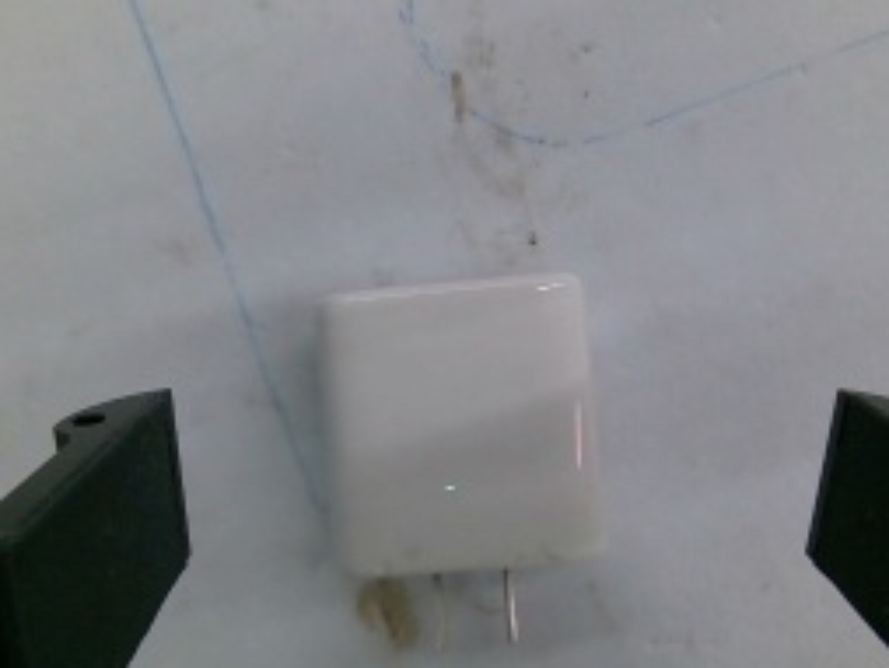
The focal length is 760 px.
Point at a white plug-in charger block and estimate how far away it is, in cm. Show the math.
Position in the image: (463, 487)
Edge pixels: (448, 285), (470, 568)
Span in the image = √((470 − 448)² + (568 − 285)²) = 284 px
Real span ≈ 4.8 cm
Distance from the camera = focal length × real span / span in the image = 760 × 4.8 / 284 = 12.8 cm
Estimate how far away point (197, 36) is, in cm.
15.7
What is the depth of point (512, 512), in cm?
12.6
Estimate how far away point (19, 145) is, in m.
0.159
